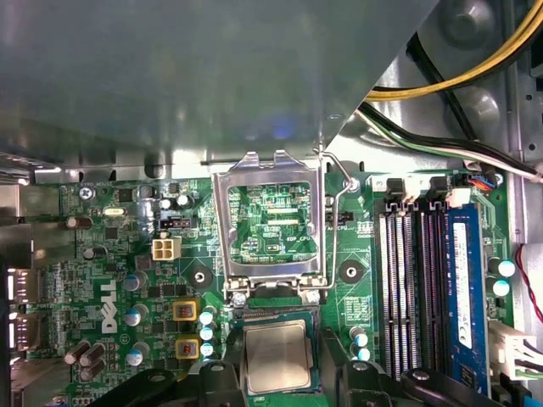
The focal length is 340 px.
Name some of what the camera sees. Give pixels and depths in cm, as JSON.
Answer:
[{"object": "grey power-supply box", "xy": [196, 68], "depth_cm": 6.6}, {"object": "cpu", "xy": [276, 357], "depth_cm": 15.8}, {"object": "blue module", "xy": [466, 279], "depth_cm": 14.4}, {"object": "green motherboard", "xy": [102, 253], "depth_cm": 16.8}]

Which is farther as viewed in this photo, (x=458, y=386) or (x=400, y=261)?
(x=400, y=261)

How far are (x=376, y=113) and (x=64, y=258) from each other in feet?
0.542

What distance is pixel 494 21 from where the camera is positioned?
0.183 meters

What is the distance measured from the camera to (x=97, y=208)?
17.0cm

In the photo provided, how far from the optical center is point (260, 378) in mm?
157

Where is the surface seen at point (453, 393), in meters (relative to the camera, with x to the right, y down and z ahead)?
(0.053, 0.054, 0.096)

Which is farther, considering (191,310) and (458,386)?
(191,310)

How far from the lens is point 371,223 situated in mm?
169

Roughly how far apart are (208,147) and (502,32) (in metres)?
0.174

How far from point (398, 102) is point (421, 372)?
0.439 ft

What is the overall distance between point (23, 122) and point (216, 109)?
0.058m

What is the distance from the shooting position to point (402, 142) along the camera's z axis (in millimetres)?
163

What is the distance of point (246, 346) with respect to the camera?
157 mm

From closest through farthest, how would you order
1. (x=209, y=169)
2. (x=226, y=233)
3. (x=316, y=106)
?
1. (x=316, y=106)
2. (x=226, y=233)
3. (x=209, y=169)

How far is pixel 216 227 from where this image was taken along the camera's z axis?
16.9 centimetres

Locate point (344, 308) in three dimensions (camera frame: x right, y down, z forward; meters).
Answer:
(0.036, 0.050, 0.168)

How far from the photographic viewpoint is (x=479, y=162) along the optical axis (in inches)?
6.60
